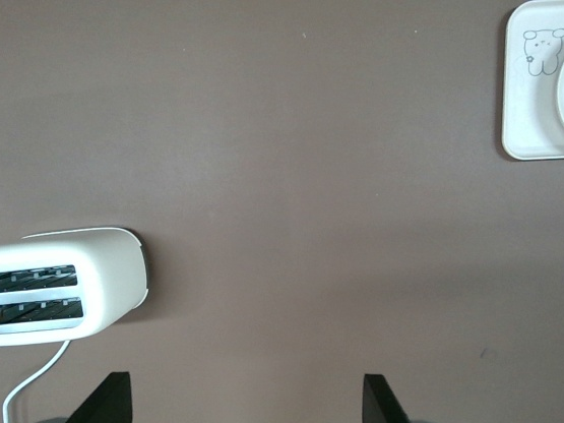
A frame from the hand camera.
The white toaster lies at roughly 19.5 inches from the camera.
Lining my fingers up with the white toaster takes a sideways move of 11.0 inches to the left.
